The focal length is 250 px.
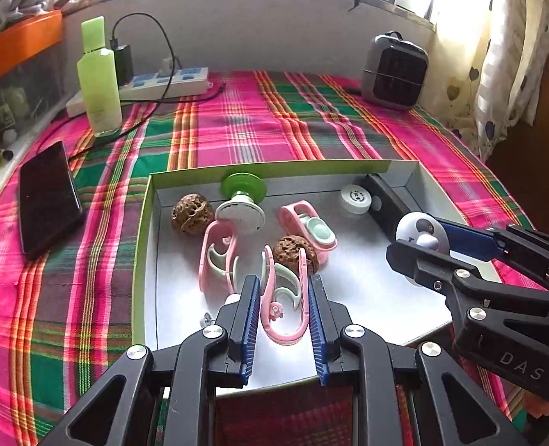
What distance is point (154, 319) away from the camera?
12.9 cm

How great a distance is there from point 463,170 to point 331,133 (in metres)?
0.22

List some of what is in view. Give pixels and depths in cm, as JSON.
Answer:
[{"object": "white-and-green spool", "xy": [241, 202], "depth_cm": 15.7}, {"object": "matching pink clip", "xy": [218, 260], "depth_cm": 15.2}, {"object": "mint button", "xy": [309, 227], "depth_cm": 16.5}, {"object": "white round cap", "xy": [356, 198], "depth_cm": 19.3}]

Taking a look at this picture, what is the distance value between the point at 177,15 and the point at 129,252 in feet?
1.64

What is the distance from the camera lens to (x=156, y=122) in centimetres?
27.8

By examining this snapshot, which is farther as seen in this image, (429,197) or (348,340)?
(429,197)

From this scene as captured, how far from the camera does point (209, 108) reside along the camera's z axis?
1.007 feet

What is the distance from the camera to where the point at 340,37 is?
46.8 centimetres

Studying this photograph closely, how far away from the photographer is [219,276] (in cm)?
14.6

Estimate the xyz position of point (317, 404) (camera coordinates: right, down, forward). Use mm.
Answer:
(23, 102, 114)

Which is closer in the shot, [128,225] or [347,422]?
[347,422]

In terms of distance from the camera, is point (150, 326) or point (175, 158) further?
point (175, 158)

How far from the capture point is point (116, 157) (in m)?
0.23

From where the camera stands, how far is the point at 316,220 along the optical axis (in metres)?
0.17

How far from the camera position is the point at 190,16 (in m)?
0.37

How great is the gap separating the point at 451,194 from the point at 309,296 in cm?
25.2

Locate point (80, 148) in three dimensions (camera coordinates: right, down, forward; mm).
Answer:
(-244, -91, 238)

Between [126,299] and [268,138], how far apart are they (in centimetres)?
21.5
